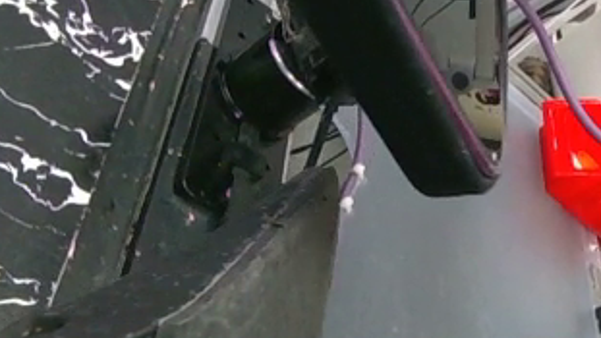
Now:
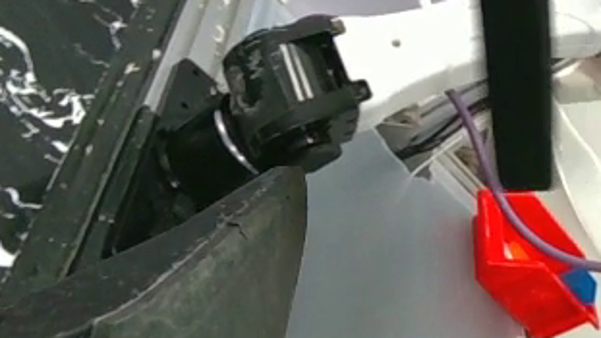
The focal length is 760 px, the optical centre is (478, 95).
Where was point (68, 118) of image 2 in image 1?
[128, 56]
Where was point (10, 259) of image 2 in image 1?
[86, 197]
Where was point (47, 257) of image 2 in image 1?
[122, 192]
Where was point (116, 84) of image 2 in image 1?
[173, 18]
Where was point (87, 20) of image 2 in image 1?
out of view
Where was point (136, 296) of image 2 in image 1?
on the gripper
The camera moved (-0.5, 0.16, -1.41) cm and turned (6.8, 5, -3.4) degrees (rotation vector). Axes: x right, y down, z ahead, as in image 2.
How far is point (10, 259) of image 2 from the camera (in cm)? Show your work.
Same point in image 1: (86, 197)
Lens distortion: too large to triangulate
Depth by eye ≈ 38.3 cm
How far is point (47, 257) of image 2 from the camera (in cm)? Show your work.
Same point in image 1: (122, 192)
Lens distortion: too large to triangulate
Depth by eye ≈ 40.2 cm
